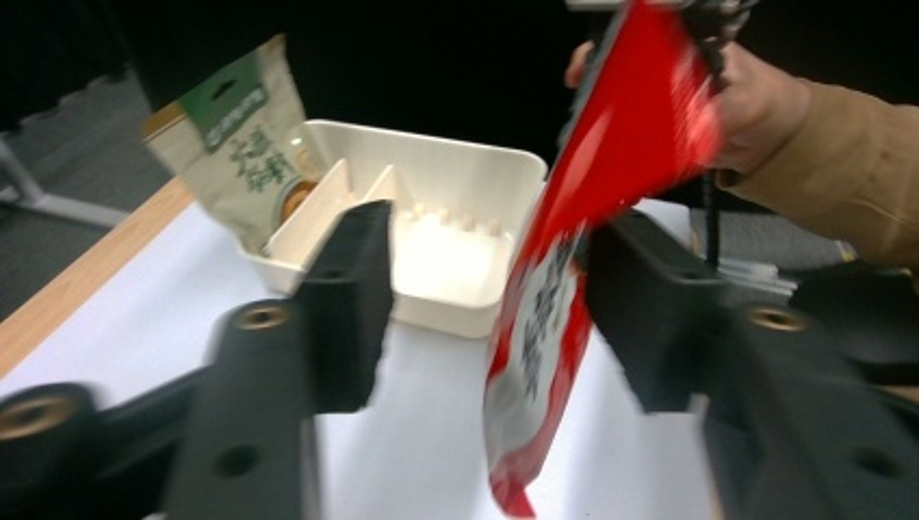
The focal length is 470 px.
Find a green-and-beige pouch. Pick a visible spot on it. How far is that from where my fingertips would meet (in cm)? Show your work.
Where the fingertips would meet: pixel (480, 239), depth ~ 10.8 cm
Green-and-beige pouch: pixel (233, 152), depth ~ 35.5 cm
Ahead = object depth - fingertip depth = 35.5 - 10.8 = 24.7 cm
Right of the fingertips ~ -17.6 cm
Down from the fingertips ~ -7.7 cm
Straight-line distance = sqrt(ahead**2 + right**2 + down**2) = sqrt(24.7**2 + (-17.6)**2 + (-7.7)**2) = 31.3 cm
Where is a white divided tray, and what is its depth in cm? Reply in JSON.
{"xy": [456, 172], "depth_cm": 42.2}
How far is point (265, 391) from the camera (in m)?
0.06
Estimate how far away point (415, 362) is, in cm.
35.9
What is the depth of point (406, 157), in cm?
42.6
